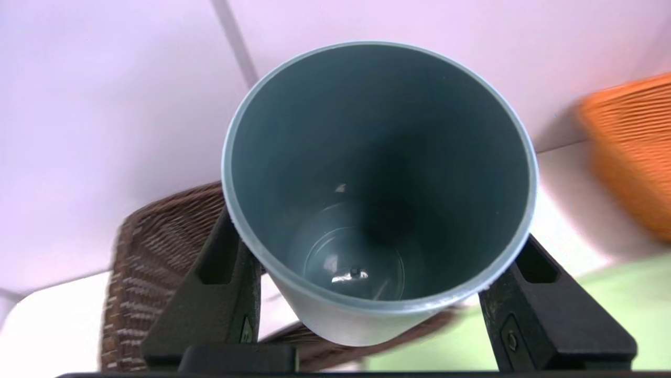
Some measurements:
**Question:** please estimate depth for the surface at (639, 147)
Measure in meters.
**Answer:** 0.404 m.

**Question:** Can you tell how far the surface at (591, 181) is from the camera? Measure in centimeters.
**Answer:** 40.4 cm.

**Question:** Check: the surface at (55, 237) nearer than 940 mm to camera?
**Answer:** Yes.

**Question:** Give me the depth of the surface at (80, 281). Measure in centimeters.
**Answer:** 44.6 cm.

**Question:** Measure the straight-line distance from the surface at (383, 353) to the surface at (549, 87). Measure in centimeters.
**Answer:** 32.7 cm.

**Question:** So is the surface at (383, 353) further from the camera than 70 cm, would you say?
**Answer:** No.

